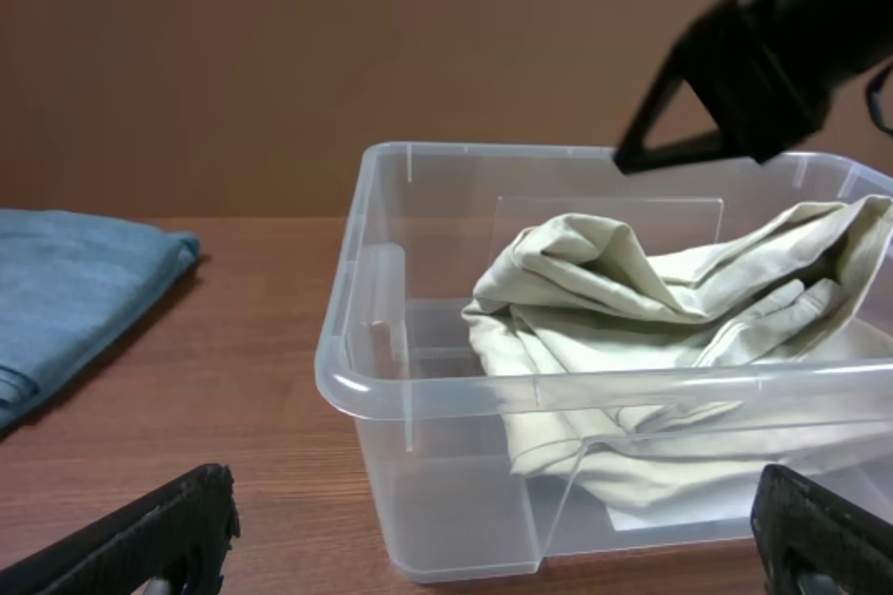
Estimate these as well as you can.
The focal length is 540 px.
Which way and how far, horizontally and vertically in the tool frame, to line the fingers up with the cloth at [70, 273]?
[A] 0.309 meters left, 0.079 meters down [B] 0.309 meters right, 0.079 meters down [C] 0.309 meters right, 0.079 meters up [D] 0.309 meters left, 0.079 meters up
A
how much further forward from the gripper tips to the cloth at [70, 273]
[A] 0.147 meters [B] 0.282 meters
B
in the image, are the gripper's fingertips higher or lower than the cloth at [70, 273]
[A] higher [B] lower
B
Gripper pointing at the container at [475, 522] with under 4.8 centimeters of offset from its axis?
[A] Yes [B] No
B
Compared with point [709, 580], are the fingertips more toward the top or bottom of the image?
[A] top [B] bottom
A
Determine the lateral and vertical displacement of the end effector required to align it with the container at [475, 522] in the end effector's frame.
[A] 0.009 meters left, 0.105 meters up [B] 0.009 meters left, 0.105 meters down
B
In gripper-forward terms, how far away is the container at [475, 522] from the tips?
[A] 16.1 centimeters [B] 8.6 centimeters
B
